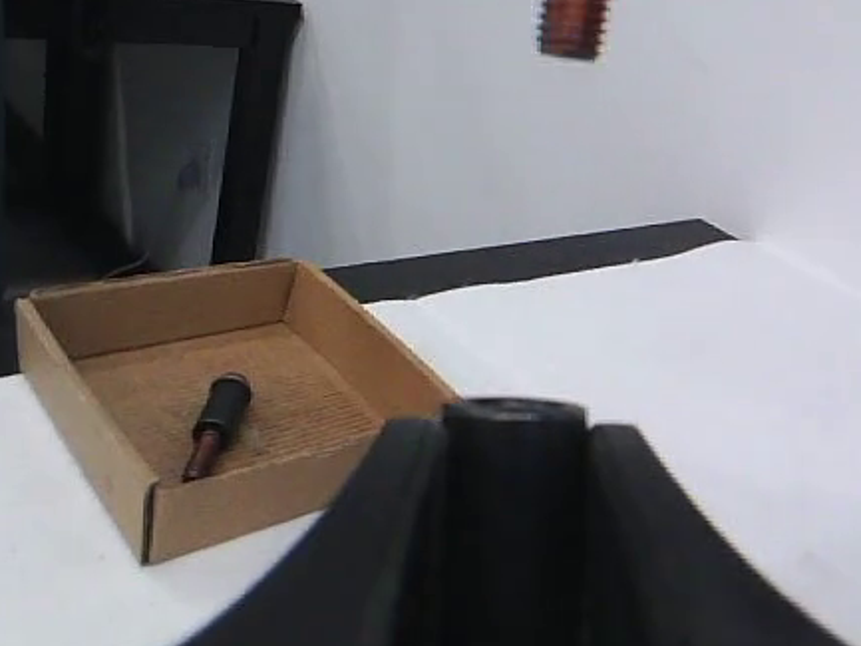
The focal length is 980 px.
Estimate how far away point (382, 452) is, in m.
0.104
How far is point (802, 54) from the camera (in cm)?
84.2
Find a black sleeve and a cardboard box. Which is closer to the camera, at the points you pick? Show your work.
Black sleeve: pixel (510, 597), depth ≈ 10.6 cm
Cardboard box: pixel (263, 485), depth ≈ 40.7 cm
Comparison: 10.6 < 40.7
Closer: black sleeve
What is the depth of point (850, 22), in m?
0.807
